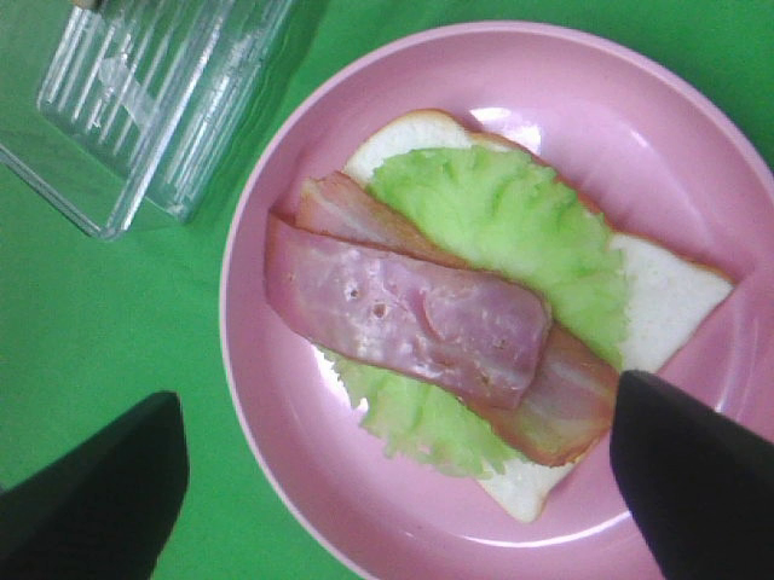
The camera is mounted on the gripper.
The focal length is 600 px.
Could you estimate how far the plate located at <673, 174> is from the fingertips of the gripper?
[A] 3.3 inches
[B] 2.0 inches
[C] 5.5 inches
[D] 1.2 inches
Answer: [C] 5.5 inches
